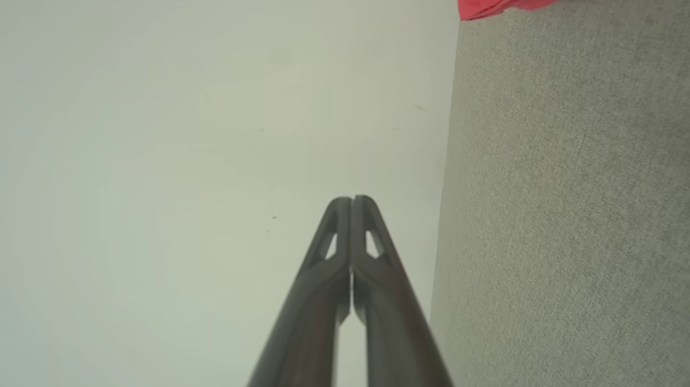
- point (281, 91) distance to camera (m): 0.571
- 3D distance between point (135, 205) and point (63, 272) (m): 0.196
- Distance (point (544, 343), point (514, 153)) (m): 0.123
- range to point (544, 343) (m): 0.223
